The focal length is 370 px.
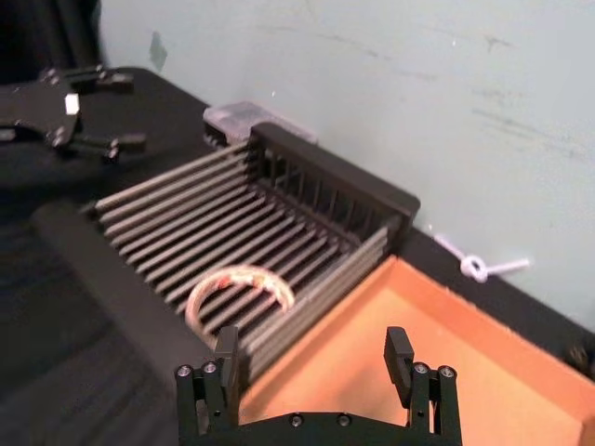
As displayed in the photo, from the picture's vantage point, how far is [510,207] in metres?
0.36

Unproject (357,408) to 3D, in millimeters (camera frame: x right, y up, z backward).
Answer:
(44, -138, -280)

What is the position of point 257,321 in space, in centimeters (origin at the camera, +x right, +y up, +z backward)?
(-3.8, -8.3, -32.8)

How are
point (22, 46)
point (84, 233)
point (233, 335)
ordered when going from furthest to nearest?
1. point (22, 46)
2. point (84, 233)
3. point (233, 335)

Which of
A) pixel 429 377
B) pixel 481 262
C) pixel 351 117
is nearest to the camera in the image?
pixel 429 377

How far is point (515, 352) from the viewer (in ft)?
0.99

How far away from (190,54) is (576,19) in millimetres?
598

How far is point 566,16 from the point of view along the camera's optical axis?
27.4cm

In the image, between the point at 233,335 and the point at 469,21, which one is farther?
the point at 469,21

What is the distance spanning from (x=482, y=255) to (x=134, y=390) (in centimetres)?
36.7

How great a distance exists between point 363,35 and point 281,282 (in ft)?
0.93

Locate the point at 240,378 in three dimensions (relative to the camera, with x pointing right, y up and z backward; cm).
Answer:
(-3.7, -9.3, -22.7)

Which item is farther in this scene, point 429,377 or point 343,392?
point 343,392

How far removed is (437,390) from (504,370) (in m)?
0.21

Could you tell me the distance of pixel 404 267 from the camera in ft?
1.14

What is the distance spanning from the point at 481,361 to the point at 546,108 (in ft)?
0.74

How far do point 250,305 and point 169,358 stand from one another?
13.7cm

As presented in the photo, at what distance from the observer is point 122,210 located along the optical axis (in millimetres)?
337

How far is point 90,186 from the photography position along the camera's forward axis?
0.46 meters

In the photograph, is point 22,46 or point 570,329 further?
point 22,46

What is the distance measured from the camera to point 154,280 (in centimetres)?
34.6

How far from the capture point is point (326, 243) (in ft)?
1.33

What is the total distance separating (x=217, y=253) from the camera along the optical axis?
0.37 meters
